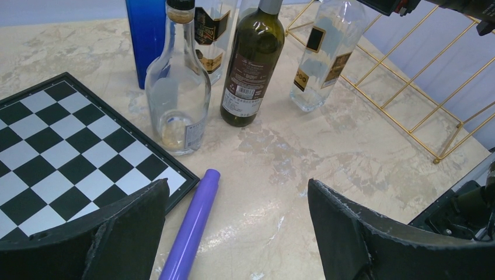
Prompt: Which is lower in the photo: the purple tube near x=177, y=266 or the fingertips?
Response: In the photo, the purple tube near x=177, y=266 appears lower than the fingertips.

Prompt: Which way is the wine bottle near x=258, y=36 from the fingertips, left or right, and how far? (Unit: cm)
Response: I'd say 1.9 cm right.

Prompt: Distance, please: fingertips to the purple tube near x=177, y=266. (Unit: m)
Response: The purple tube near x=177, y=266 is 0.222 m away.

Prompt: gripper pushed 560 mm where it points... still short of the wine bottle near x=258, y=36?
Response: no

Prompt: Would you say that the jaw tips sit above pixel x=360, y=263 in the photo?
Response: Yes.

